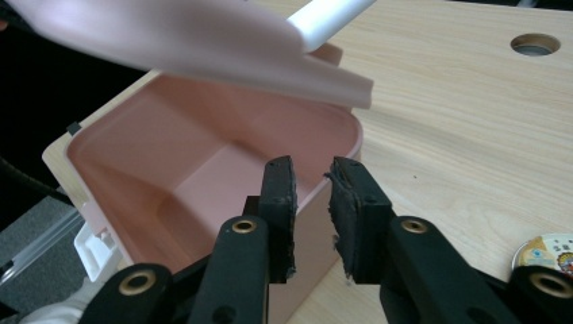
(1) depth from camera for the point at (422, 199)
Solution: The point at (422, 199) sits 27.9 cm from the camera.
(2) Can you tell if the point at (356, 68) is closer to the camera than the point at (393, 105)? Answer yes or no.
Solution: no
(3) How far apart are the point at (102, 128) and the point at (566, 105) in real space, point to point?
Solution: The actual distance between the point at (102, 128) and the point at (566, 105) is close to 46.0 cm.
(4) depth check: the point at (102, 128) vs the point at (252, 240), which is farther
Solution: Of the point at (102, 128) and the point at (252, 240), the one farther from the camera is the point at (102, 128).
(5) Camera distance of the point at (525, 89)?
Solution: In camera coordinates, the point at (525, 89) has a depth of 32.7 cm.
